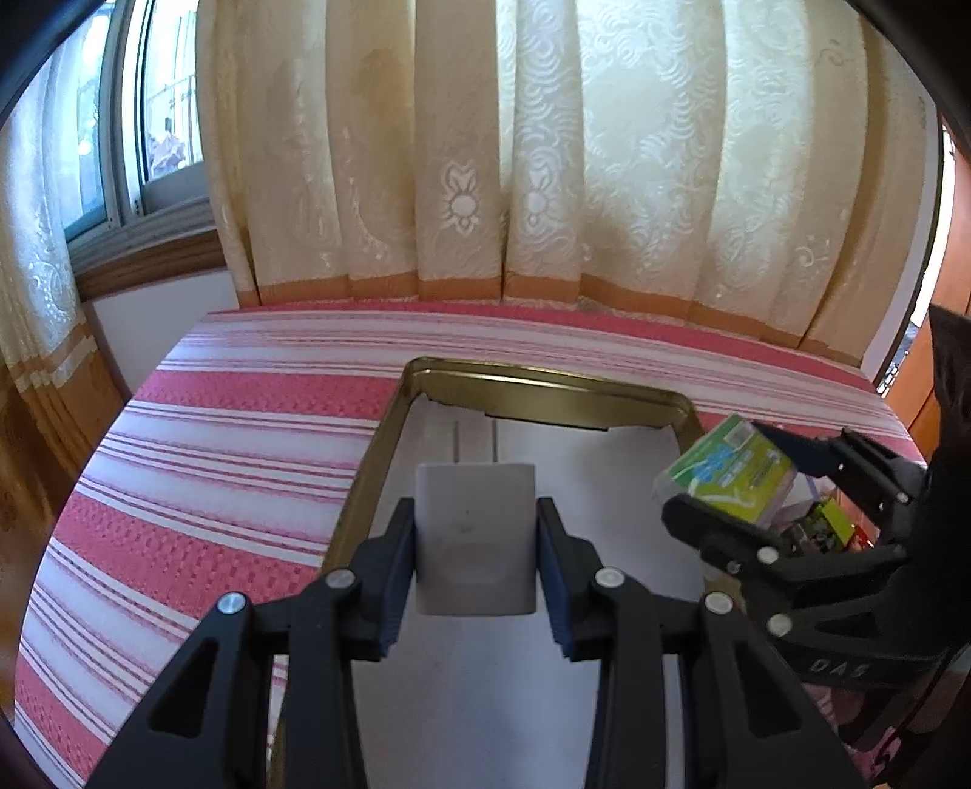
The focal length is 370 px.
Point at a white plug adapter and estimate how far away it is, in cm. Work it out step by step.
Pixel: (475, 535)
Opposite edges: (416, 539), (535, 539)
Span in pixels = 535 - 416 = 119 px
Actual span ≈ 3.5 cm
Distance from the camera = focal length · actual span / span in pixels = 370 · 3.5 / 119 = 10.9 cm
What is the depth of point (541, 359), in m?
0.34
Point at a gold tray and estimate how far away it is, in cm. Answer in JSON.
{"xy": [550, 389], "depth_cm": 24.5}
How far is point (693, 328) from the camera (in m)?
0.42
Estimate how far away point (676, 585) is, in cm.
17.3
